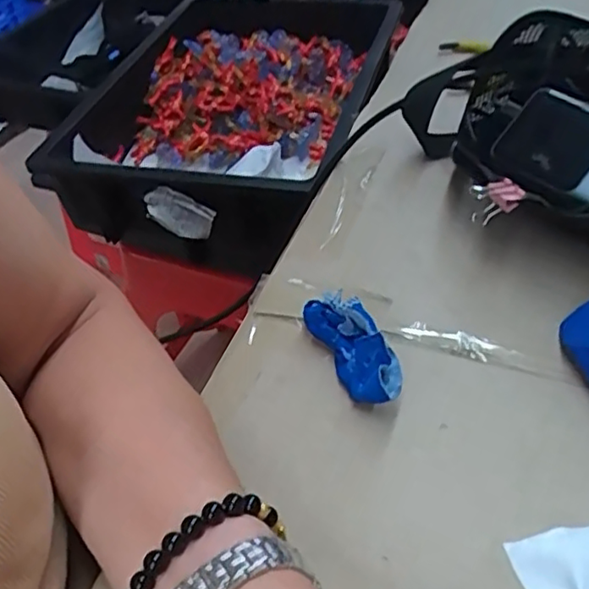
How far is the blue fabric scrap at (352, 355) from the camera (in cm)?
30.9
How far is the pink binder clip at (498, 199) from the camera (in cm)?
33.2
